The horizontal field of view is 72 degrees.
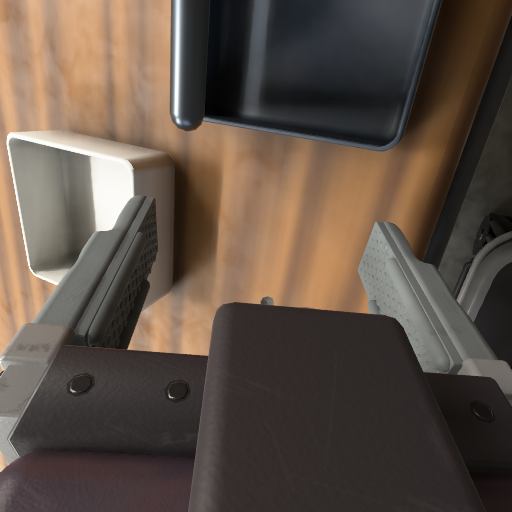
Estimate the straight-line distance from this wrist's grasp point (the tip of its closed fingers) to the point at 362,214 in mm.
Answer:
103

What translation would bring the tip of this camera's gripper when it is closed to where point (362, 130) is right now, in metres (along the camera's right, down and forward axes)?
(0.061, -0.067, 0.054)

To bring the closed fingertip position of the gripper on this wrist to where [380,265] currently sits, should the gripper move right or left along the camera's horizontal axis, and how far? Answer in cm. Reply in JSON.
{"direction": "right", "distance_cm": 4.8}

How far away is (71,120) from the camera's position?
1.013ft

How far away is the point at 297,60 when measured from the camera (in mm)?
214

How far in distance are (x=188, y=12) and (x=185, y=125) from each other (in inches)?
1.17

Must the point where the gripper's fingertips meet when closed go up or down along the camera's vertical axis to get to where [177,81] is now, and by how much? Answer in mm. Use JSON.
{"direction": "up", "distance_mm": 43}

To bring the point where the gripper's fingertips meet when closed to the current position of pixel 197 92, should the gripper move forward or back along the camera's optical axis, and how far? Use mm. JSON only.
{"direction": "back", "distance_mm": 52}

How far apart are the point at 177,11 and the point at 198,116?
0.090ft

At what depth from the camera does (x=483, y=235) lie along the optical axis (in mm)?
881

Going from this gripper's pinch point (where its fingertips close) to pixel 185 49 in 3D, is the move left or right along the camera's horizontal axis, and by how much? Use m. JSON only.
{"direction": "left", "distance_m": 0.024}

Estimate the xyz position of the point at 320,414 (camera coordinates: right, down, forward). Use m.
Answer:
(0.008, 0.019, 0.042)

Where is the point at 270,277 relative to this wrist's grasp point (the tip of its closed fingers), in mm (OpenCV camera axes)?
(8, 26, 122)

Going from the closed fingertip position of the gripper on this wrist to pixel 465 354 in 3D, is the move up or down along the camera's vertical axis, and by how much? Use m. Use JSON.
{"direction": "down", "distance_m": 0.036}

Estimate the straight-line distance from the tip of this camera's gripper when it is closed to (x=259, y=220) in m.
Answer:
0.110

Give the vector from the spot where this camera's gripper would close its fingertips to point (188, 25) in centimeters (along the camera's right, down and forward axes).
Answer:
(-2.2, -5.5, -6.0)

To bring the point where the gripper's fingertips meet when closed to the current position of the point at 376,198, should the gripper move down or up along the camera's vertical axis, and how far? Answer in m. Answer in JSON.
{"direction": "up", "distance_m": 0.028}

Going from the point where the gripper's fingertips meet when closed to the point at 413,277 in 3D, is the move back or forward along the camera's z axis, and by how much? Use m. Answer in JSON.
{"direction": "back", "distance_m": 0.036}

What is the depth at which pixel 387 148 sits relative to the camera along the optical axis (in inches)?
7.32
